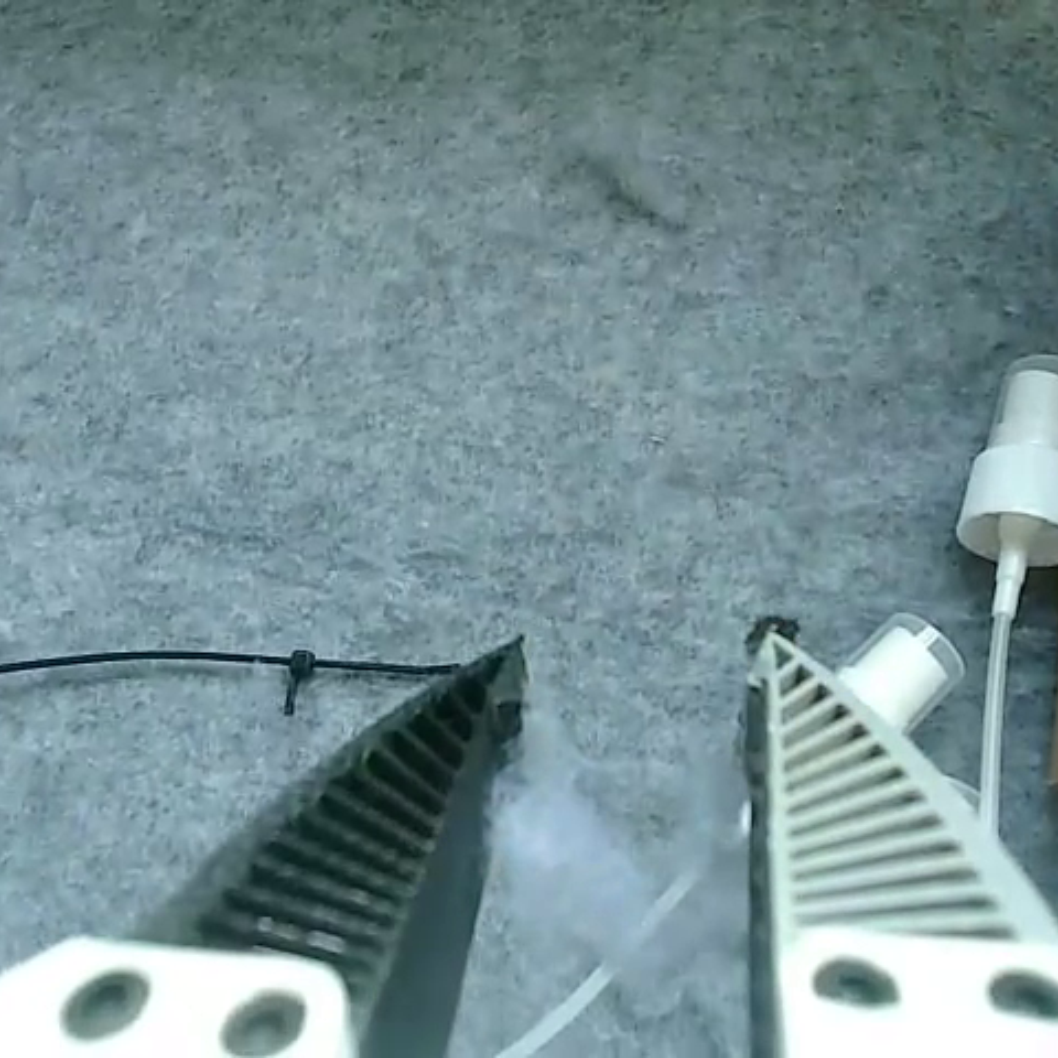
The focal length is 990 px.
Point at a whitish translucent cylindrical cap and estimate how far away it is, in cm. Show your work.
Location: (909, 666)
Endpoints: (870, 637), (937, 700)
Span in the image = sqrt((937 - 870)^2 + (700 - 637)^2) = 92 px
True span ≈ 1.7 cm
Distance from the camera = focal length * true span / span in the image = 990 * 1.7 / 92 = 18.3 cm
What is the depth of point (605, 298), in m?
0.241
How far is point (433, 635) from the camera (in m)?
0.216
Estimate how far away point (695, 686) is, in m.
0.207
